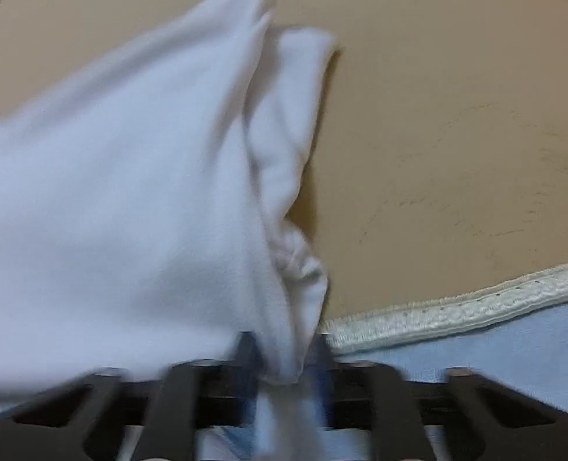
Q1. Roughly how far is the surface at (257,237) from the surface at (51,334) in the actual scene? A rough figure will do. Tell me briefly.
A1. Estimated: 0.12 m.

Q2. distance from camera to the surface at (540,274)? A rough figure will do. Tell me briefly.
A2. About 0.16 m.

Q3. the surface at (327,151) vs the surface at (51,334), which is further away
Tell me briefly.
A3. The surface at (327,151), I'd say.

Q4. how far is the surface at (327,151) from the surface at (540,274) in real life
A rough figure will do. Tell me briefly.
A4. Close to 0.13 m.

Q5. Determine whether the surface at (170,339) is located at a distance greater than 0.3 m from the camera. Yes or no?
A5. No

Q6. Work out which of the surface at (416,227) and the surface at (257,237) is closer to the camera. Tell me briefly.
A6. It looks like the surface at (257,237) is nearer.

Q7. How far is the surface at (464,143) from me, looking through this camera? A rough figure will do. Tell me briefly.
A7. Estimated at 0.21 m.

